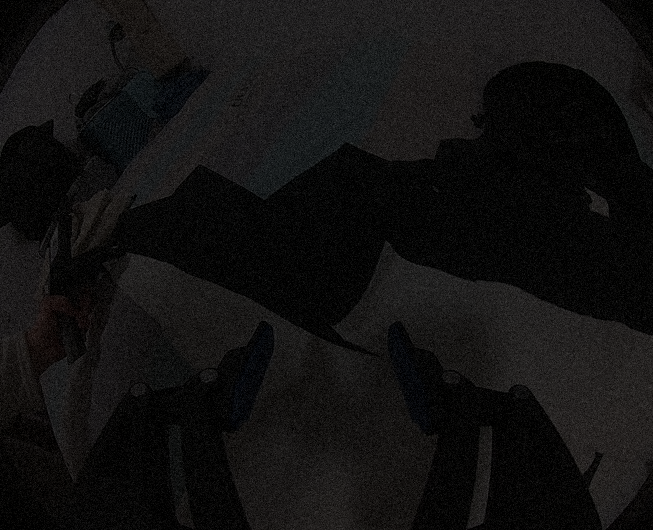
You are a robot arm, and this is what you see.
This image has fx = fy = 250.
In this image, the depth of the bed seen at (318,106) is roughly 0.380 m.
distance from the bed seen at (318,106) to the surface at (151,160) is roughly 0.482 m
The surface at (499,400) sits 0.062 m from the camera.
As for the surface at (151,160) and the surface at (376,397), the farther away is the surface at (151,160).
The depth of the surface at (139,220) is 0.383 m.
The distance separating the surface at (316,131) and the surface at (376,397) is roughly 0.353 m.
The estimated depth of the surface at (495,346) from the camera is 0.161 m.
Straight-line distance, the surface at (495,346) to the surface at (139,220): 0.563 m.
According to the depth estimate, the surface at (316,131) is 0.345 m from the camera.
